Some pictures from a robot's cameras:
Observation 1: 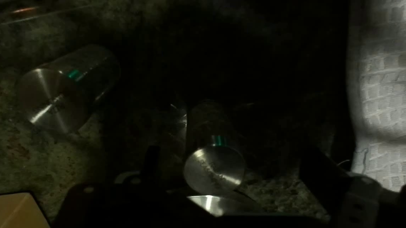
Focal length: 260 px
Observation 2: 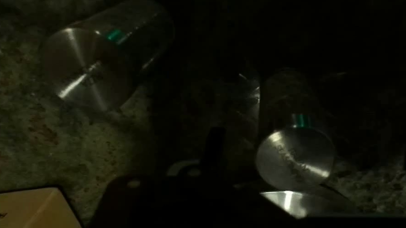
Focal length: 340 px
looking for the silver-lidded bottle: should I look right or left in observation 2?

Left

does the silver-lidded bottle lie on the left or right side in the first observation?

Left

